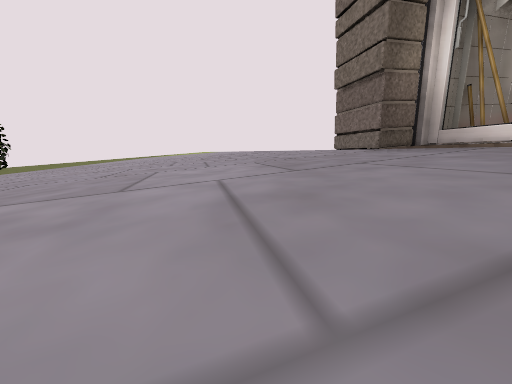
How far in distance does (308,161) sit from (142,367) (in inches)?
35.41

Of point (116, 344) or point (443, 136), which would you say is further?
point (443, 136)

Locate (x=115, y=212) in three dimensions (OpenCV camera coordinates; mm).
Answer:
(-223, 33, 303)

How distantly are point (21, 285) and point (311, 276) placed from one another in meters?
0.205

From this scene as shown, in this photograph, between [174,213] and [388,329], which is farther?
[174,213]

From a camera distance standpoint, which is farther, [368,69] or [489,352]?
[368,69]

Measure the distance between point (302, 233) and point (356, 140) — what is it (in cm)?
161.3

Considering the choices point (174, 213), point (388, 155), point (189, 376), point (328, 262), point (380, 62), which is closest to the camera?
point (189, 376)

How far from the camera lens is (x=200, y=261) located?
0.490 ft

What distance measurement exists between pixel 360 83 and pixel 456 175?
1.382 metres

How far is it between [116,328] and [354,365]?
11.0cm

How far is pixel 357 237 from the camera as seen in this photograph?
16.7cm

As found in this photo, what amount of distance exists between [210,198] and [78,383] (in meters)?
0.278

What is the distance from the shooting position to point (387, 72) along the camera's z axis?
126.1 cm

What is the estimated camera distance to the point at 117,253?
17.2 cm

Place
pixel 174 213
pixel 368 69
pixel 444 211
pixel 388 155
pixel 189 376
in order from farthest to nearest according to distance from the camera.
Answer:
pixel 368 69
pixel 388 155
pixel 174 213
pixel 444 211
pixel 189 376

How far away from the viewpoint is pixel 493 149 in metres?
0.789

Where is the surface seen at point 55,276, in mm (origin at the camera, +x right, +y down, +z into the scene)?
(-152, 64, 144)

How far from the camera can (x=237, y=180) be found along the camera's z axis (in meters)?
0.518

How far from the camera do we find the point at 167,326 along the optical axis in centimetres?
9.5

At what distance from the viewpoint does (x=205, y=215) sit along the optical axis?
0.255 m

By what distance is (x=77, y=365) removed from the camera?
0.263 ft

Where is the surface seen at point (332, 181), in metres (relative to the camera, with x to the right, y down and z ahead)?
(0.164, -0.022, 0.408)
